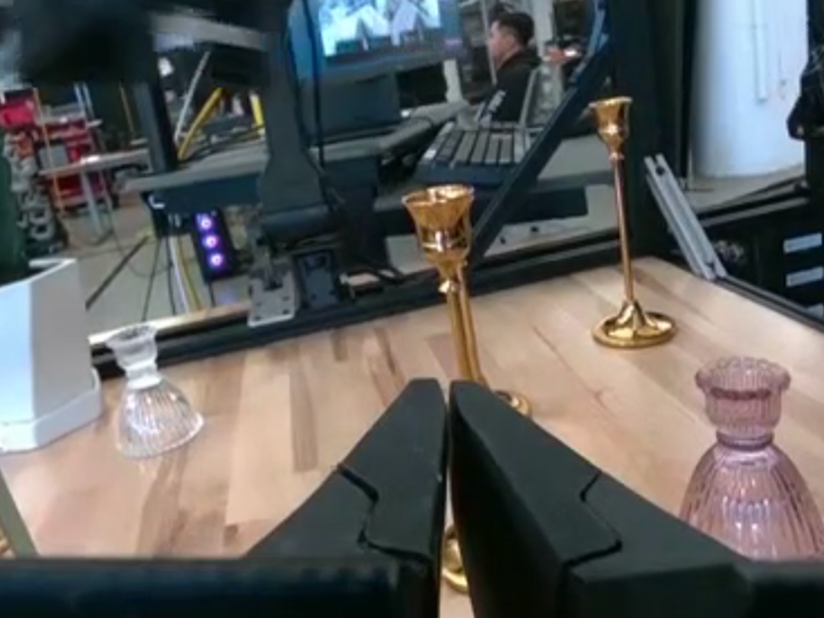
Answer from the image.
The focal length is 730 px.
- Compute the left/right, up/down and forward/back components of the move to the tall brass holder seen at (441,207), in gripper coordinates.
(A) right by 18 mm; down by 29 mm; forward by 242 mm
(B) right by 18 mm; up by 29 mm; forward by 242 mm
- (A) right by 18 mm; down by 29 mm; forward by 242 mm
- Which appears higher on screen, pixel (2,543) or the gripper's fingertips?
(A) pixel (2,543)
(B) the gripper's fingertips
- (B) the gripper's fingertips
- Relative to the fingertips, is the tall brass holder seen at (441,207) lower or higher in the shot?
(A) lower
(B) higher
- (B) higher
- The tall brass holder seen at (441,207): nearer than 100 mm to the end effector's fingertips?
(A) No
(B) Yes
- (A) No
